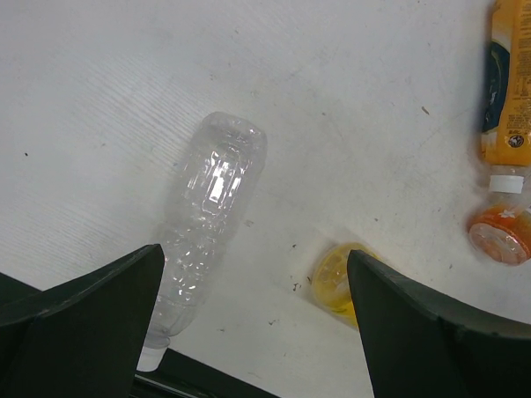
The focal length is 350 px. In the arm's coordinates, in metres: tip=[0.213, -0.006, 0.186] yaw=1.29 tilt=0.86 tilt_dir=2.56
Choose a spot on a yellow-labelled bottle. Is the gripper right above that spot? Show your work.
Yellow-labelled bottle: pixel (330, 282)
Going straight down, the gripper lands at: (201, 220)
Offset right in the picture ≈ 0.121 m
Offset up in the picture ≈ -0.061 m
Picture right, in the arm's axes = (cos(yaw), sin(yaw)) = (cos(1.29), sin(1.29)) = (0.277, 0.961)
Picture up, in the arm's axes = (-sin(yaw), cos(yaw)) = (-0.961, 0.277)
Move = offset right × picture right + offset up × picture up = 0.121 × (0.277, 0.961) + (-0.061) × (-0.961, 0.277) = (0.092, 0.099) m
Target = tip + move = (0.213, -0.006) + (0.092, 0.099) = (0.305, 0.093) m
Distance to move = √(0.092² + 0.099²) = 0.135 m
Lined up (within 0.02 m)? 0.135 ≥ 0.02, so no
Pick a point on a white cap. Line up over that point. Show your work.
White cap: pixel (510, 184)
Going straight down, the gripper lands at: (201, 220)
Offset right in the picture ≈ 0.324 m
Offset up in the picture ≈ 0.035 m
Picture right, in the arm's axes = (cos(yaw), sin(yaw)) = (cos(1.29), sin(1.29)) = (0.277, 0.961)
Picture up, in the arm's axes = (-sin(yaw), cos(yaw)) = (-0.961, 0.277)
Move = offset right × picture right + offset up × picture up = 0.324 × (0.277, 0.961) + 0.035 × (-0.961, 0.277) = (0.056, 0.321) m
Target = tip + move = (0.213, -0.006) + (0.056, 0.321) = (0.269, 0.315) m
Distance to move = √(0.056² + 0.321²) = 0.326 m
Lined up before the move (within 0.02 m)? 0.326 ≥ 0.02, so no
